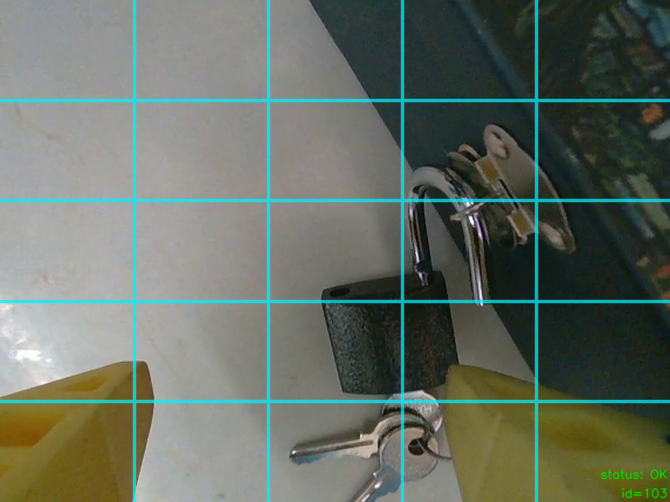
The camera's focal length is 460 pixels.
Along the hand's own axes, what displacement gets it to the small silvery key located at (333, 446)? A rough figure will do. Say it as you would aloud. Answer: Right: one centimetre; down: four centimetres; forward: two centimetres
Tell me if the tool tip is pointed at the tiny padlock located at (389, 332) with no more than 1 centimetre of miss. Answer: No
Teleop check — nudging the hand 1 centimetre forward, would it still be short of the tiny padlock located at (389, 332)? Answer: Yes
